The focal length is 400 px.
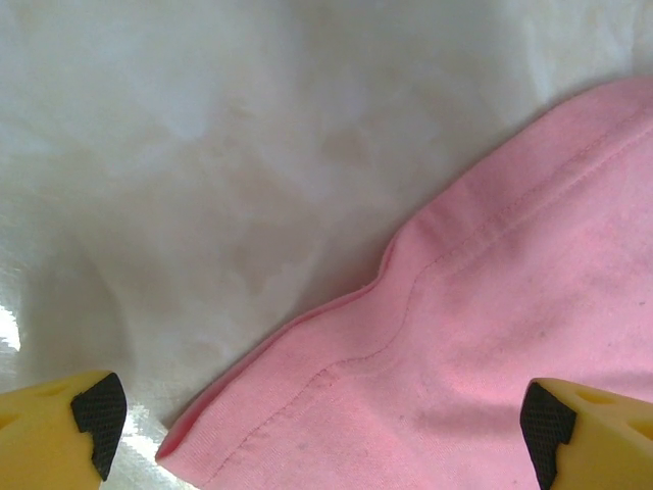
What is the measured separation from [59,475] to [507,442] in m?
0.143

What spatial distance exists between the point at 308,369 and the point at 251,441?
0.027 metres

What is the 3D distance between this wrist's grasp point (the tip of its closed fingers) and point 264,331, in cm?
2.8

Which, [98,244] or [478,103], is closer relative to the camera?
[98,244]

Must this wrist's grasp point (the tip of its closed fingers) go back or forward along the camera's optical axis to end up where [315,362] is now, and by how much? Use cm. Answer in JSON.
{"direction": "forward", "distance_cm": 2.6}

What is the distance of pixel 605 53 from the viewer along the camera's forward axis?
0.449 ft

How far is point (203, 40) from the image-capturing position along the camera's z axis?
0.098 m

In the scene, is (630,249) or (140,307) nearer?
(140,307)

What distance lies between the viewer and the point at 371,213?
0.118m

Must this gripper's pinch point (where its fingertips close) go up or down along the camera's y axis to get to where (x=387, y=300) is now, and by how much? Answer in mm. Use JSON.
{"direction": "up", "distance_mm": 18}

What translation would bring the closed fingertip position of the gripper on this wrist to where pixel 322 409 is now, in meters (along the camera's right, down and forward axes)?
(0.000, 0.015, 0.029)

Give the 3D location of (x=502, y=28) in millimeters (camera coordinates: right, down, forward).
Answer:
(57, -68, 123)

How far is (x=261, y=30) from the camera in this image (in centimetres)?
10.1

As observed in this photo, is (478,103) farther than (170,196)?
Yes

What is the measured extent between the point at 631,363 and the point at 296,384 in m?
0.144

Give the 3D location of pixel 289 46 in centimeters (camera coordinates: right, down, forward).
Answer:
(-0.8, -5.3, 10.4)

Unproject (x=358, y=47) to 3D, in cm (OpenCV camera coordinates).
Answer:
(1.1, -5.5, 11.0)

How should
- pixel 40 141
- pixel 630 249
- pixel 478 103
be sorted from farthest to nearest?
1. pixel 630 249
2. pixel 478 103
3. pixel 40 141

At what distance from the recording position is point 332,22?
0.107 m

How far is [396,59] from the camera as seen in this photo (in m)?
0.114

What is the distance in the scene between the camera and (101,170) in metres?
0.095

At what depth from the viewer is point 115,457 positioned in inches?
4.16

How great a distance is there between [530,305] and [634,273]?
53 millimetres

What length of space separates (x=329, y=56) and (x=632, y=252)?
13.9 centimetres

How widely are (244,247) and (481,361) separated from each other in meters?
0.091

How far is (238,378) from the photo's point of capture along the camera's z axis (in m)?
0.113

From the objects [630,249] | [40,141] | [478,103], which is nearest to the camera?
[40,141]
